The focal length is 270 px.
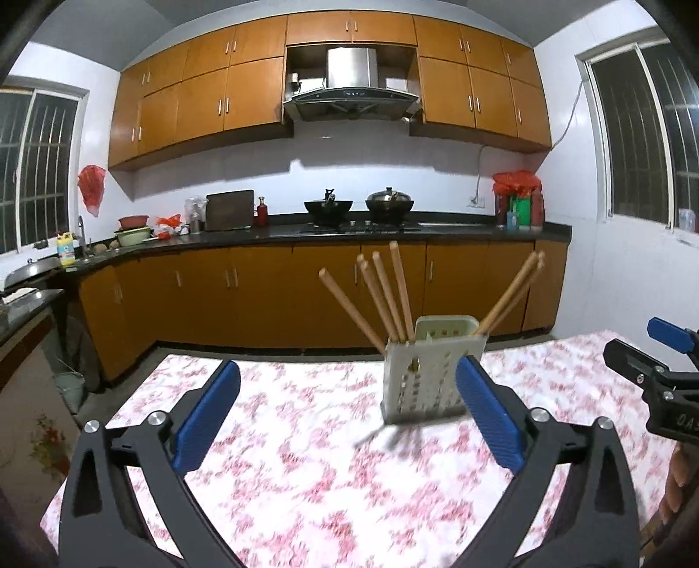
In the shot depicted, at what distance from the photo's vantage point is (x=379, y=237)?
1454mm

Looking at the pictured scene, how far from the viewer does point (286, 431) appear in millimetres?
334

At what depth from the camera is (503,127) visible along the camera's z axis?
1.441 metres

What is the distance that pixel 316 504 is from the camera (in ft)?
0.725

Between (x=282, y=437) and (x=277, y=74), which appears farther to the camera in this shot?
(x=277, y=74)

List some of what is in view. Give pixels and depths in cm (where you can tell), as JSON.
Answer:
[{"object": "floral tablecloth", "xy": [305, 472], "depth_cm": 26.5}, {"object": "side counter", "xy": [26, 306]}, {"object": "pale perforated utensil holder", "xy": [430, 371], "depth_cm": 32.0}, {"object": "kitchen counter", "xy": [393, 227], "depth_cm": 159.9}]

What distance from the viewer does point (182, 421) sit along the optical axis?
67 mm

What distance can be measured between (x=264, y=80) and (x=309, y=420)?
1.873m

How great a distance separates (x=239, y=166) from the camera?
1.836 m

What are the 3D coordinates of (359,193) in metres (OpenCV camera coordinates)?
(0.081, -0.666, 1.918)

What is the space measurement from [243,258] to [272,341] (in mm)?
551

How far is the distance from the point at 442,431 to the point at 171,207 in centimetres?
243.2

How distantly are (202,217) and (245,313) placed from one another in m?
0.929

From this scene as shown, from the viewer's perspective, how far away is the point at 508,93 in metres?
1.354

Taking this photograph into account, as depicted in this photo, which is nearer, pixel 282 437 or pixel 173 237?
pixel 282 437

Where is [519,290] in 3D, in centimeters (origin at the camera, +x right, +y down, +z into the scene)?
(20.1, 0.8, 27.3)

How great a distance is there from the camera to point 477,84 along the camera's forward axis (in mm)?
1351

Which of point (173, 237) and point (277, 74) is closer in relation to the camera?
point (277, 74)
